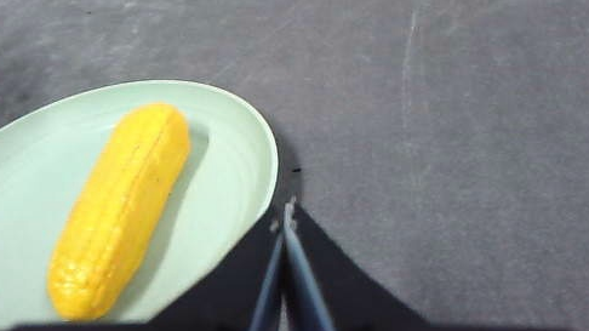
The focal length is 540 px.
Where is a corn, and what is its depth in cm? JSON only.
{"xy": [98, 254], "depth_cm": 23.9}
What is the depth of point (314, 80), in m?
0.387
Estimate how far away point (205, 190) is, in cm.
30.9
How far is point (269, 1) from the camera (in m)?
0.504
